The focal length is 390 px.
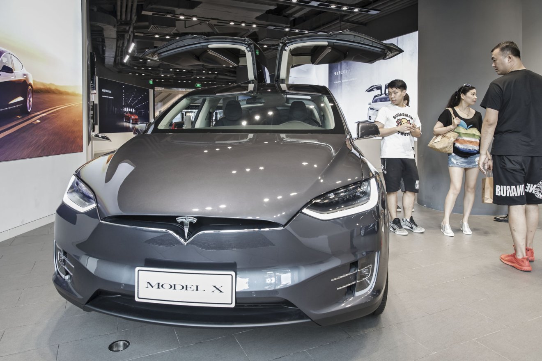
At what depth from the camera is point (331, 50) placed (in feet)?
11.8

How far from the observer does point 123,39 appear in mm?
11102

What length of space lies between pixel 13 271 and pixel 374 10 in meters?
7.65

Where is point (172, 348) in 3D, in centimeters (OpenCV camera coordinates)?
(-41, 70, 162)

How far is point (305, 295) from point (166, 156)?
811mm

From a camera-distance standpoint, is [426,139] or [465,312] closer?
[465,312]

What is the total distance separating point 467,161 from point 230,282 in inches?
117

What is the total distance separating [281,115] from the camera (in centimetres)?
229

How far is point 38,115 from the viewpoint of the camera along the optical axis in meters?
3.70

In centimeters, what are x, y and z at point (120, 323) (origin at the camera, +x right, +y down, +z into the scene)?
(-70, 67, 182)

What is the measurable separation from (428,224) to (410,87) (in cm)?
417

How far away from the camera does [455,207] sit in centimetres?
461

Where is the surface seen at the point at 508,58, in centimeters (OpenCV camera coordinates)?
(160, -83, 264)

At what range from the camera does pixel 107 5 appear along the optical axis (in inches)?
325

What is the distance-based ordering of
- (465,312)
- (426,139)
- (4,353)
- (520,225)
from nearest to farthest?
(4,353) < (465,312) < (520,225) < (426,139)

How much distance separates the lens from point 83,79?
462cm

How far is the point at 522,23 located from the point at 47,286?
6.77m

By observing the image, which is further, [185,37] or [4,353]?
[185,37]

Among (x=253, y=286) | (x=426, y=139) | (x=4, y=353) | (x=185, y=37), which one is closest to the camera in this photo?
(x=253, y=286)

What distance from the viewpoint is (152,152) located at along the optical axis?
1698 mm

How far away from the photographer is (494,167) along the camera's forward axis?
2695mm

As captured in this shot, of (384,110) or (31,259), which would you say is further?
(384,110)

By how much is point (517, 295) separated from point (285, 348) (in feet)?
4.74
